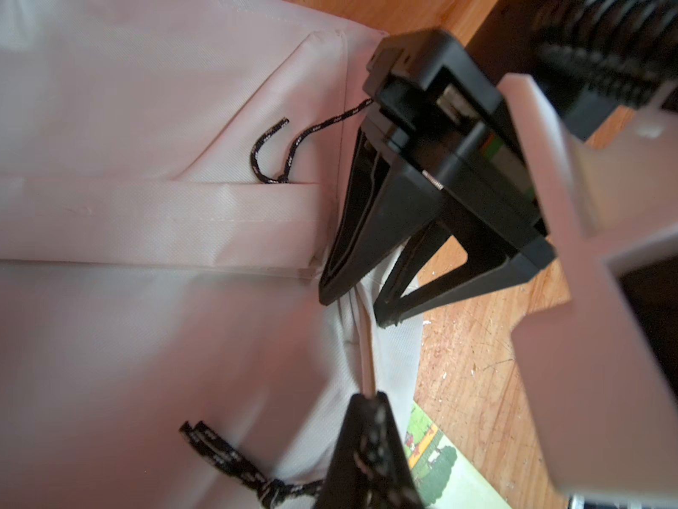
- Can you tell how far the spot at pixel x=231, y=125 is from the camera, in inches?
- ~6.7 inches
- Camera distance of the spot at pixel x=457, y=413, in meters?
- ~0.193 meters
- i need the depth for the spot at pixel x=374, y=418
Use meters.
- ~0.080 meters
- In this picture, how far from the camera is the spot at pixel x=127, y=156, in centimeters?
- ~15.8 centimeters
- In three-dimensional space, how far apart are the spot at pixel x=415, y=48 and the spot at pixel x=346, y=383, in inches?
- ~4.9 inches
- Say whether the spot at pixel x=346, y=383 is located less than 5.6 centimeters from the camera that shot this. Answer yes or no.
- no
